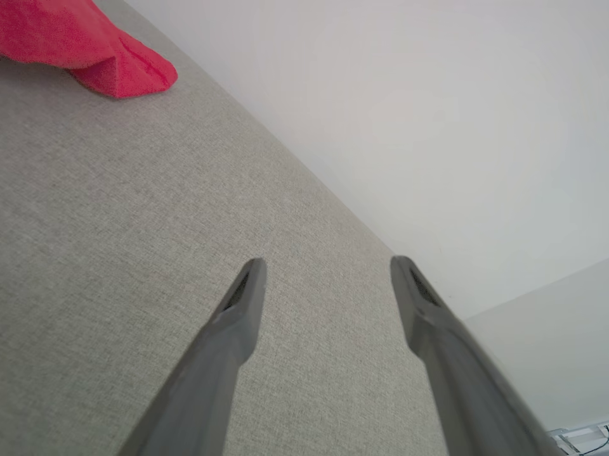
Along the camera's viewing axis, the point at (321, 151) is sixty-two centimetres out.
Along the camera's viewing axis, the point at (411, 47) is forty-nine centimetres out.
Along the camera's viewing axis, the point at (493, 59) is forty-seven centimetres out.
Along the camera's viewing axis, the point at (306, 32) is fifty centimetres out.
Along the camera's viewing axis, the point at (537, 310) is eighty-six centimetres out.
